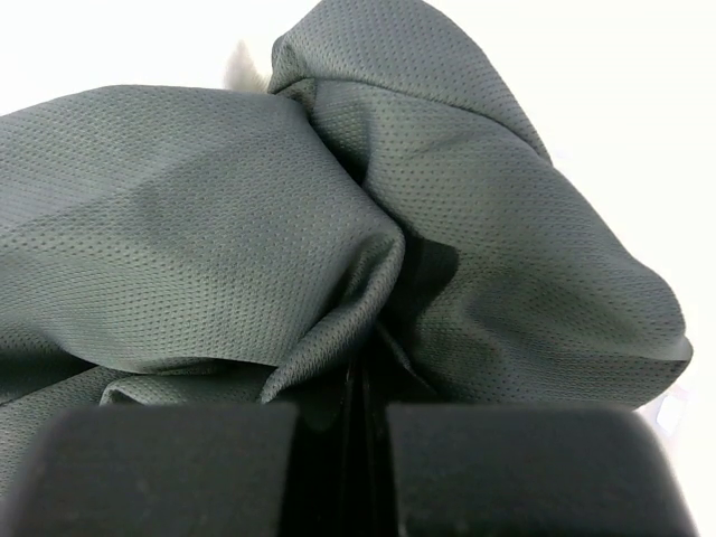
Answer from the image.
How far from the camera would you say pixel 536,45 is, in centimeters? 19.3 centimeters.
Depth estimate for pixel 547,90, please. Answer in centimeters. 19.0 centimeters.
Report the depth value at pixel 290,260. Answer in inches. 3.8 inches.
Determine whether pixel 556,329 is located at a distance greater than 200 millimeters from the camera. Nope.
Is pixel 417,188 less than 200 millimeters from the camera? Yep.
